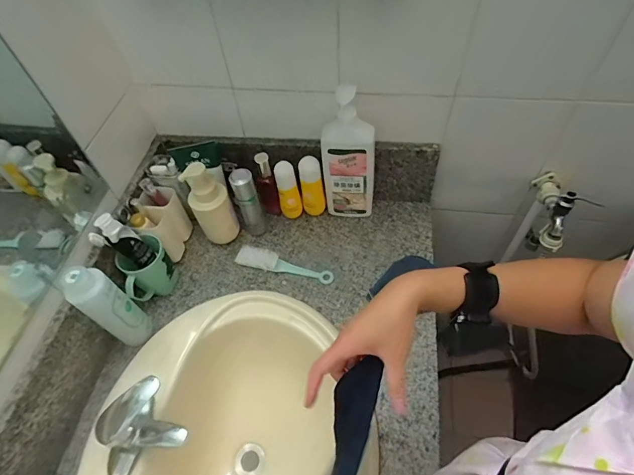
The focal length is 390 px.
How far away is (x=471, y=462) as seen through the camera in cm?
45.7

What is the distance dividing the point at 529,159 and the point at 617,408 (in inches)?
23.16

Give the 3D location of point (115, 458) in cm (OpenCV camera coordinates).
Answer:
(-29.4, 32.2, 56.9)

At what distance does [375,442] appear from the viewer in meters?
0.58

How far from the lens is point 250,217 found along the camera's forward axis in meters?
0.77

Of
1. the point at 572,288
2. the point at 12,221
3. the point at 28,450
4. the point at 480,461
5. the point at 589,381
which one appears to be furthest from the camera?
the point at 12,221

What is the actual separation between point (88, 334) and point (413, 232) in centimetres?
61.3

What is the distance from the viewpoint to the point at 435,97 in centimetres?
65.4

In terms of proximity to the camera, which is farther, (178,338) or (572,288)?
(178,338)

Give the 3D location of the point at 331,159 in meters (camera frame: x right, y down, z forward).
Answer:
(0.027, -0.141, 0.704)

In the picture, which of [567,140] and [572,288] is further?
[567,140]

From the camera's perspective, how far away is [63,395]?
0.60 meters

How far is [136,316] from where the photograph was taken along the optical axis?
65.6 centimetres

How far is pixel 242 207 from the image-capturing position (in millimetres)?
751

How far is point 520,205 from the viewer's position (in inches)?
32.23

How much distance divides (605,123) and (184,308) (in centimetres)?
81.5

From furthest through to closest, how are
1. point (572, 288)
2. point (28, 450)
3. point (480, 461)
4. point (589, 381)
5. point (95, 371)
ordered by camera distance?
1. point (589, 381)
2. point (95, 371)
3. point (28, 450)
4. point (480, 461)
5. point (572, 288)

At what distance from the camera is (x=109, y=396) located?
0.65m

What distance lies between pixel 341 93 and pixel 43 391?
0.61 m

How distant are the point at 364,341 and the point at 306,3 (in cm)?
49.2

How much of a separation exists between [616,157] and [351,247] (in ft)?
1.69

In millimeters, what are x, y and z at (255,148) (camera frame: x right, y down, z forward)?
(-120, -175, 766)
